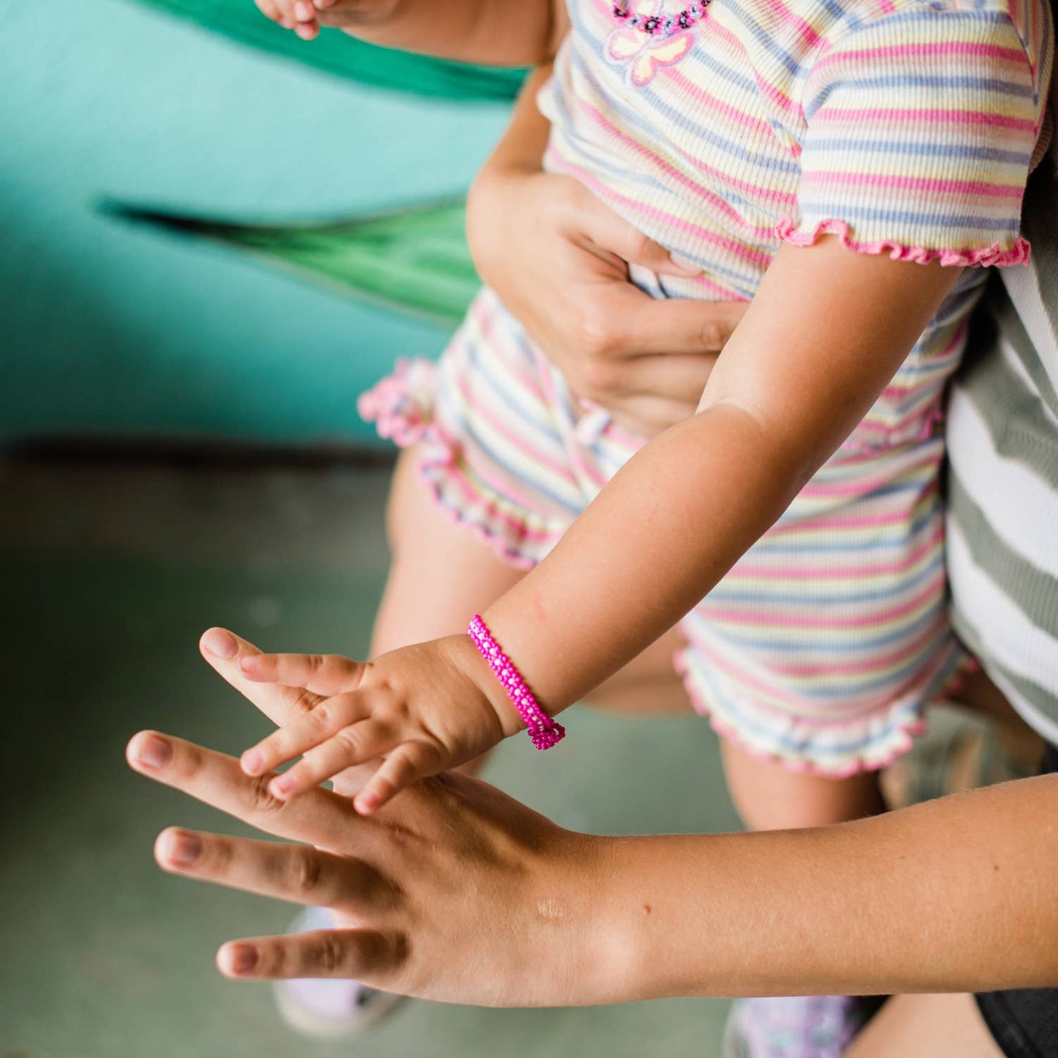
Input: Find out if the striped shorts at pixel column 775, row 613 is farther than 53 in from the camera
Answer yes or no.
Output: No
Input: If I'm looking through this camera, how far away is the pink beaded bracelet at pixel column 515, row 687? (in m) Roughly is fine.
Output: 0.52 m
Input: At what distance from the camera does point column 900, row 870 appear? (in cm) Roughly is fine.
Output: 51 cm
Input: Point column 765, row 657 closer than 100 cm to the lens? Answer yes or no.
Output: Yes
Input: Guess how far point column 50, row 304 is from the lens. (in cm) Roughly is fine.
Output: 90 cm
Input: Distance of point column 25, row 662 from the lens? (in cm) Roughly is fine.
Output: 90 cm
